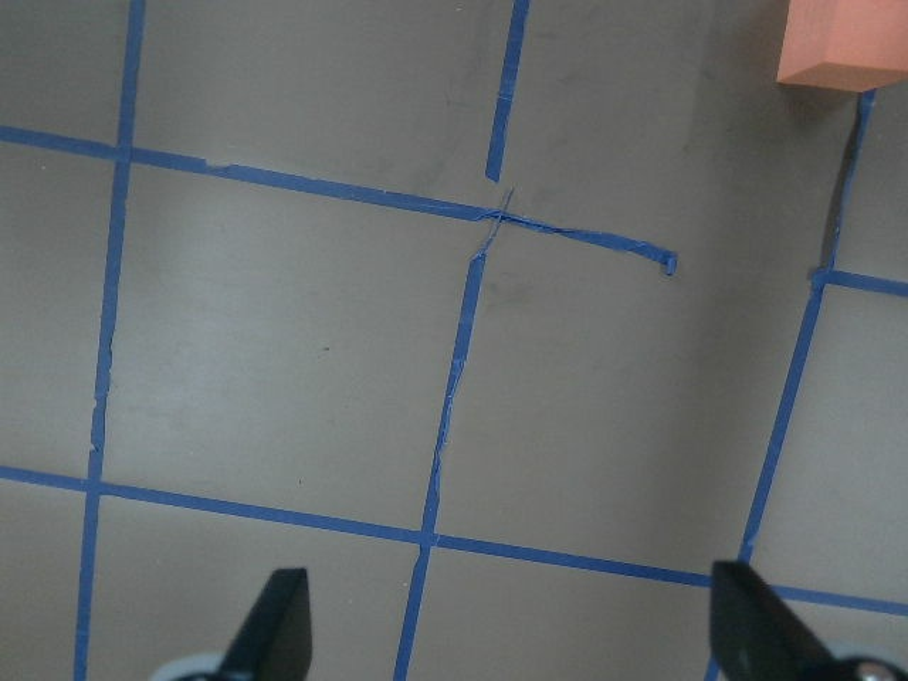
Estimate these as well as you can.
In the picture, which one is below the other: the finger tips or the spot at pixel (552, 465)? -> The finger tips.
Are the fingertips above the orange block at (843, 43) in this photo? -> No.
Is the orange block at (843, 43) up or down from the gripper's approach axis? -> Up.
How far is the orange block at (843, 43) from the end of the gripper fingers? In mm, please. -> 377 millimetres.
